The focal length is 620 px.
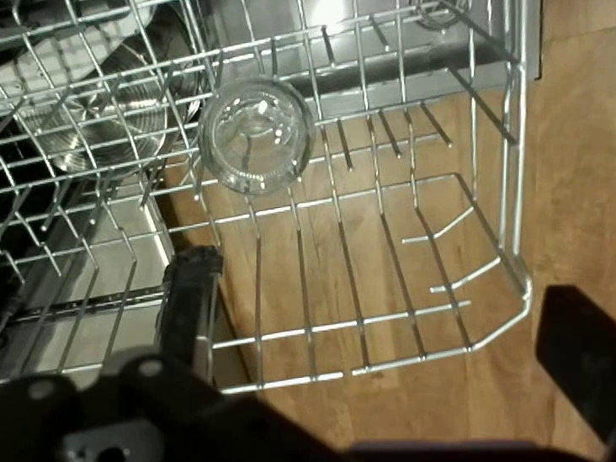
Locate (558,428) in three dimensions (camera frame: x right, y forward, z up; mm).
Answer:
(648, 1649, -516)

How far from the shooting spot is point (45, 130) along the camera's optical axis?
1.724ft

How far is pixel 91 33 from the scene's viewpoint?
0.510 meters

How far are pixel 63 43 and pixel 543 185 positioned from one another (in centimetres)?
100.3

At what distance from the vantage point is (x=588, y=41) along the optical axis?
1111 millimetres

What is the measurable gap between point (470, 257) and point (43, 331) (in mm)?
1002

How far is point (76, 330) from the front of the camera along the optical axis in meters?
0.554

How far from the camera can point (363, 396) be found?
1.573 m

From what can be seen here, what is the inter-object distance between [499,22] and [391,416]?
106.4 centimetres

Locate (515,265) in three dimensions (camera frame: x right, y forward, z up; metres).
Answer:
(0.146, 0.451, -0.025)

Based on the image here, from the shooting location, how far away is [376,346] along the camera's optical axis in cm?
152.9

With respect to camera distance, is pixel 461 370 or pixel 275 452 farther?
pixel 461 370

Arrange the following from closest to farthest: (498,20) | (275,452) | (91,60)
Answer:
(275,452) < (91,60) < (498,20)

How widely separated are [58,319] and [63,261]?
6.7 cm

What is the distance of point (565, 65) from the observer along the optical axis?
1131 millimetres

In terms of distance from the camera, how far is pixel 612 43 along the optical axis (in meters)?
1.113

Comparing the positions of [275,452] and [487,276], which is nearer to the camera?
[275,452]
